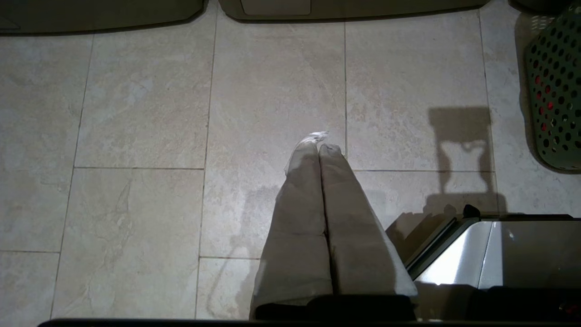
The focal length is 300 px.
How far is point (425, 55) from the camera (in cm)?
72.6
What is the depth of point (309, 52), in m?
0.74
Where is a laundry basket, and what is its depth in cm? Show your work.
Position in the image: (556, 91)
Endpoints: (552, 20), (552, 168)
Apparent size = 168 - 20 = 148 px
True size ~ 31.2 cm
Distance = focal length * true size / apparent size = 300 * 31.2 / 148 = 63.2 cm
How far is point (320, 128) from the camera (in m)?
0.71
